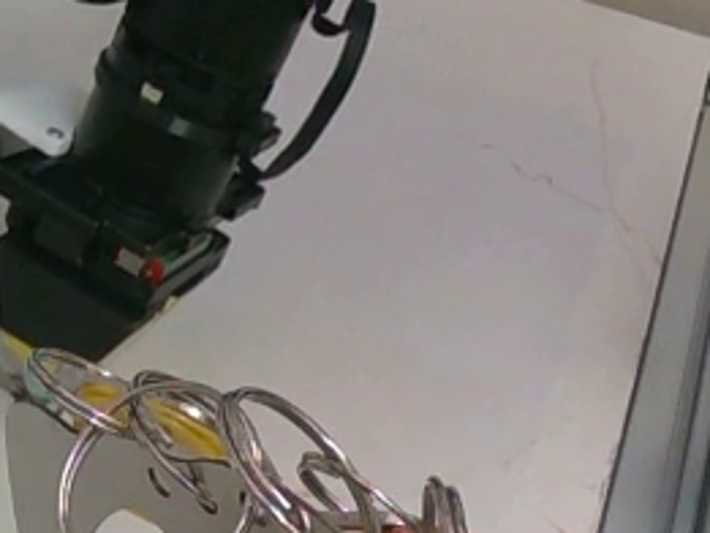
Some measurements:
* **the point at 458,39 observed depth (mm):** 675
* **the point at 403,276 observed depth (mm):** 527
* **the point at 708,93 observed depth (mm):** 674
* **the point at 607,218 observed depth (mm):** 569
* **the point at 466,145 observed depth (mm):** 602
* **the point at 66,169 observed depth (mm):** 379
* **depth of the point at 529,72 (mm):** 656
